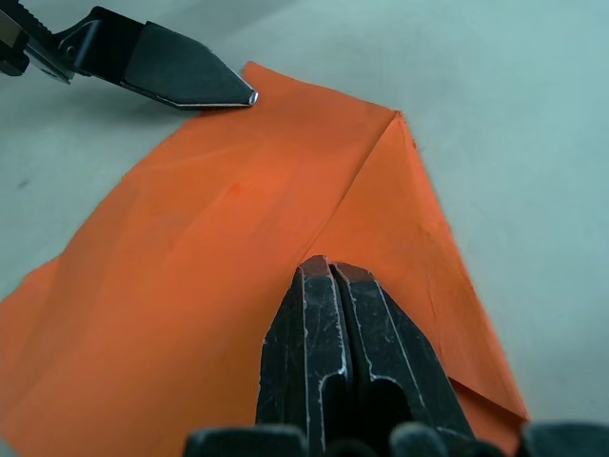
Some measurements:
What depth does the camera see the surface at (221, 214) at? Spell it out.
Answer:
One hundred twenty-one millimetres.
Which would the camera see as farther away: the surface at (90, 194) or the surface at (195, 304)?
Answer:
The surface at (90, 194).
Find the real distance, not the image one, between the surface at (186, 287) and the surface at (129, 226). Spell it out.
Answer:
Thirty-three millimetres.
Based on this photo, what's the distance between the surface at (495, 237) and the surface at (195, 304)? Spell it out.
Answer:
Eighty-nine millimetres.
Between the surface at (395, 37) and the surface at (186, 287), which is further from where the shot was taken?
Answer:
The surface at (395, 37).
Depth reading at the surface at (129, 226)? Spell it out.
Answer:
One hundred twenty-four millimetres.
